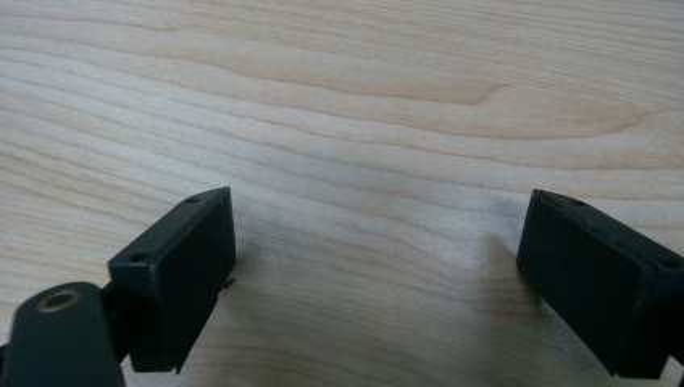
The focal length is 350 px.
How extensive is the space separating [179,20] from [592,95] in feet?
0.55

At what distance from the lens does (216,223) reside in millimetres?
79

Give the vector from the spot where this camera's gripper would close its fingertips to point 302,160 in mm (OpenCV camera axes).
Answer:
(-22, -19, 3)

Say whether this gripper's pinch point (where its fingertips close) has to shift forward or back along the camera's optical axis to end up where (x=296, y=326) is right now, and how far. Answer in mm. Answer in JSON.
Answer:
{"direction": "back", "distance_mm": 20}

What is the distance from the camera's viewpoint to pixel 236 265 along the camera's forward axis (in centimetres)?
10.0

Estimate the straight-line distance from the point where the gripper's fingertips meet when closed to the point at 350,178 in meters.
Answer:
0.01

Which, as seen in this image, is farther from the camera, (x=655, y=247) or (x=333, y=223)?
(x=333, y=223)

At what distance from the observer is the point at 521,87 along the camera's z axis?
0.13 metres

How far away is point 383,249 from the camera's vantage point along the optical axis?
10.1 cm

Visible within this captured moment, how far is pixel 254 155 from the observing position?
11.7cm

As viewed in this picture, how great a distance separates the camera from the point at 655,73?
13.2 cm

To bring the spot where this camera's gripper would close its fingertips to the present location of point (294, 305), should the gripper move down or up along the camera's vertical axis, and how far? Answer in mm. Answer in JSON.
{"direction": "down", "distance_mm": 22}

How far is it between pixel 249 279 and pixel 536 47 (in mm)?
139

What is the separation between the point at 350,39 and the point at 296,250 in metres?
0.09

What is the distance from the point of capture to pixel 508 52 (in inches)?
5.42

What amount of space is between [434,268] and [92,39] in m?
0.16

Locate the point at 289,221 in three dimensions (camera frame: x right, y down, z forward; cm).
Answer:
(-1.5, 0.8, 10.6)

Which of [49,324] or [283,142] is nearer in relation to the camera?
[49,324]

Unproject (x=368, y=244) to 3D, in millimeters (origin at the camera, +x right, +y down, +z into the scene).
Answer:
(8, 15, 102)

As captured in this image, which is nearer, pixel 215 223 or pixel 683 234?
pixel 215 223

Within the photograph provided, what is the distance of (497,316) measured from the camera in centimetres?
9.2

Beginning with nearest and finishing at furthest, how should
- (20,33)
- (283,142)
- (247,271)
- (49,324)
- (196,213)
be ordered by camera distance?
(49,324) → (196,213) → (247,271) → (283,142) → (20,33)

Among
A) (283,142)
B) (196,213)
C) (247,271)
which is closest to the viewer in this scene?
(196,213)

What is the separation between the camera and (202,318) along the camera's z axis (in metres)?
0.07

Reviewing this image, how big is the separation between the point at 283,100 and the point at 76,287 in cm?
8.9

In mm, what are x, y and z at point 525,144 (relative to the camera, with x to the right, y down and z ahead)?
(62, -17, 118)
